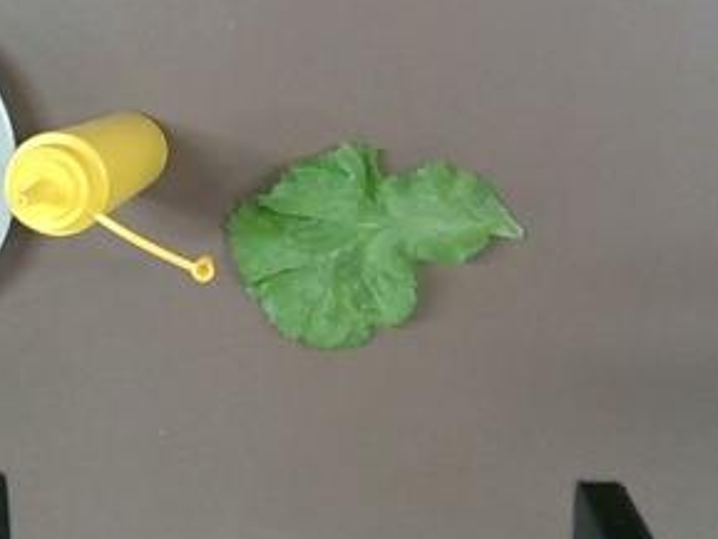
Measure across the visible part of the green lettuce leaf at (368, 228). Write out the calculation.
True span ≈ 14.0 cm
Edge pixels: (262, 306), (452, 167)
Span in the image = √((452 − 262)² + (306 − 167)²) = 235 px
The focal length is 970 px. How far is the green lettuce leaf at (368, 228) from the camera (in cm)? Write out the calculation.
Distance = focal length × true span ÷ span in the image = 970 × 14.0 ÷ 235 = 57.8 cm
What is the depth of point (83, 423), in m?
0.596
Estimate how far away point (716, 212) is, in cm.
57.0
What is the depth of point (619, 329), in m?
0.580
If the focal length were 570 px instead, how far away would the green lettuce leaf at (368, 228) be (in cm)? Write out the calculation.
Distance = focal length × true span ÷ span in the image = 570 × 14.0 ÷ 235 = 34.0 cm
